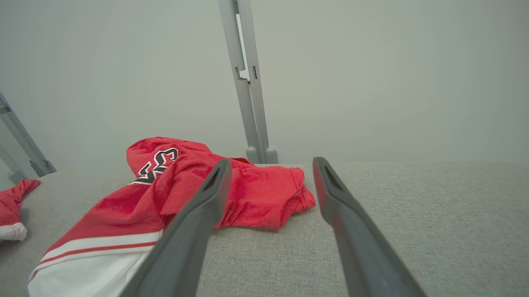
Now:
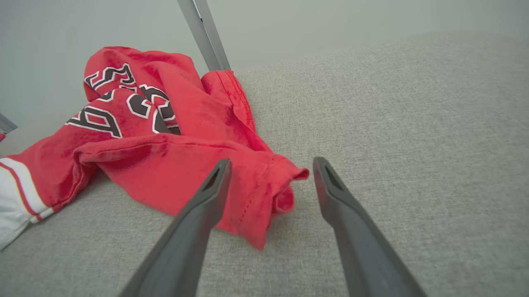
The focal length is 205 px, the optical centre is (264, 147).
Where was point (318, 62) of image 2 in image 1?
[385, 184]
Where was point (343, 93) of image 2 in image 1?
[431, 242]
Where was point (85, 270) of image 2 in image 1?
out of view
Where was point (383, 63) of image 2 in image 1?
[460, 205]
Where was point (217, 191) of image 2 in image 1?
on the gripper
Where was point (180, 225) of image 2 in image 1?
on the gripper
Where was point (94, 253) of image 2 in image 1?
out of view
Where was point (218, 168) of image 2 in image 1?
on the gripper
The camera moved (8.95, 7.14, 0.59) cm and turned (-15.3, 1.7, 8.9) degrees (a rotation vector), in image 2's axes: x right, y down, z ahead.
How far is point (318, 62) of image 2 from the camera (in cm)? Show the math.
In image 1: (385, 184)
Lens distortion: small
With the camera's turn undone = (385, 184) rotated by (15.3, -1.7, -8.9) degrees = (377, 111)
Disparity in x = 377 - 318 = 59 px
Pixels from centre = 377 - 264 = 113 px
Depth = (focal length · move right - pixels from centre · move ahead) / disparity = (205 · 8.95 - 113 · 0.59) / 59 = (1834.75 - 66.67) / 59 = 1768.08 / 59 = 30.0 cm
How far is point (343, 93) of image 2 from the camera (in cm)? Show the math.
In image 1: (431, 242)
Lens distortion: too large to triangulate
Depth ≈ 21.9 cm
